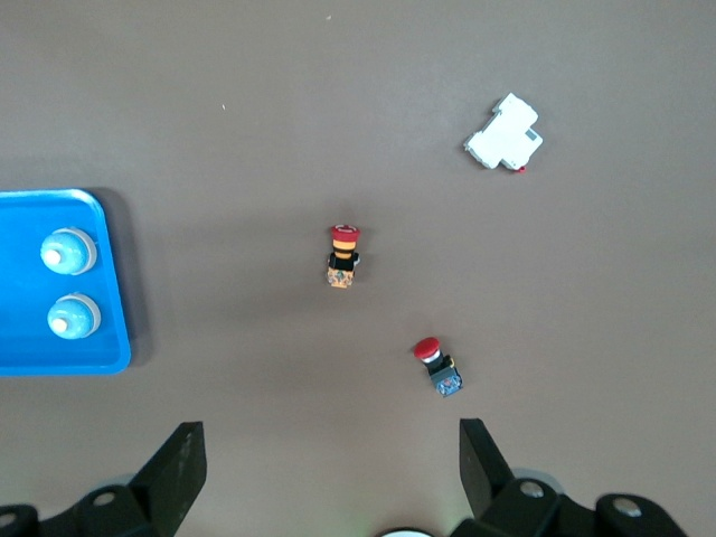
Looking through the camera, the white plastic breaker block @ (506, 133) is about 19.8 inches away.
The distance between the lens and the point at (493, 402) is 24.7 inches.
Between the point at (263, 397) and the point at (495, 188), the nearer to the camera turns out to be the point at (495, 188).
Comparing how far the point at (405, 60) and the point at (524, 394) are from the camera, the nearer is the point at (405, 60).
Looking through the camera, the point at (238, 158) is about 22.0 inches away.
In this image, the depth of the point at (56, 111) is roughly 22.0 inches.
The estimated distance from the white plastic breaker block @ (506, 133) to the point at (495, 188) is 2.9 inches.
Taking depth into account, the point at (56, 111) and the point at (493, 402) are 28.1 inches apart.
